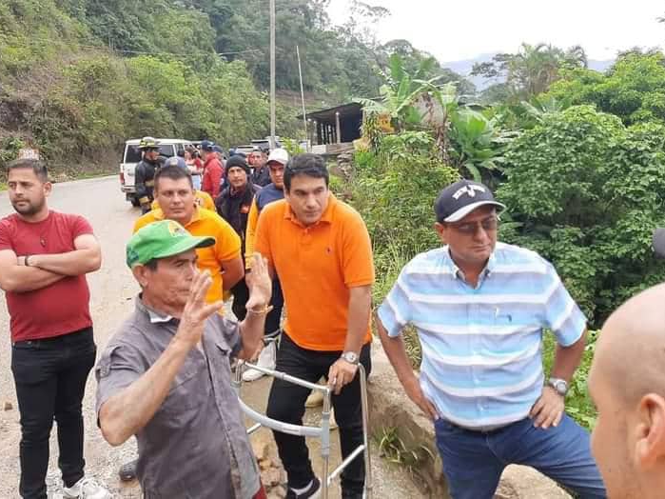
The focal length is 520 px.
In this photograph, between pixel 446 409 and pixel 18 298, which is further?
pixel 18 298

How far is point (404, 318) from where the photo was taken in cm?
243

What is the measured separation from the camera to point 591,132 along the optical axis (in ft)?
26.2

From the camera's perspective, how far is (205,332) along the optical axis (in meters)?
1.92

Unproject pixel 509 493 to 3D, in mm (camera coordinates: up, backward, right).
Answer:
(-1210, -2603, 877)

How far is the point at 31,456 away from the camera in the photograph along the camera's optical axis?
2.70 m

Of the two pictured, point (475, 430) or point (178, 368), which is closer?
point (178, 368)

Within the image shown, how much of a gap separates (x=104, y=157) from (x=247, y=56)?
35.0 metres

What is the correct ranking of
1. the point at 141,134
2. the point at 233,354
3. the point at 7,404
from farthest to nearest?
the point at 141,134 → the point at 7,404 → the point at 233,354

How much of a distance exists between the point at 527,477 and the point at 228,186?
13.0 feet

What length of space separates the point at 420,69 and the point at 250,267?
1166cm

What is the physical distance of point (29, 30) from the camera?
28.4 metres

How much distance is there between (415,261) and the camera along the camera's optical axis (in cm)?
242

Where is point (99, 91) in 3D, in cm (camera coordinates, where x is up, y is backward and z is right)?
(848, -2814, -1256)

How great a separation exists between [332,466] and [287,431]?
146 centimetres

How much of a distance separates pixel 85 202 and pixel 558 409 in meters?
15.7

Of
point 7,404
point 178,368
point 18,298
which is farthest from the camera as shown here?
point 7,404

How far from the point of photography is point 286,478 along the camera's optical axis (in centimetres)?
315

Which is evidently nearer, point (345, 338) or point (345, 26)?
point (345, 338)

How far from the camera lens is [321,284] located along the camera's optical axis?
2.73 metres

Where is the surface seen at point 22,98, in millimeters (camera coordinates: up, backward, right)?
(6838, -23676, -14071)

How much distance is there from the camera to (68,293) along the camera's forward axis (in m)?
2.80

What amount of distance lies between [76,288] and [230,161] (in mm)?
2712
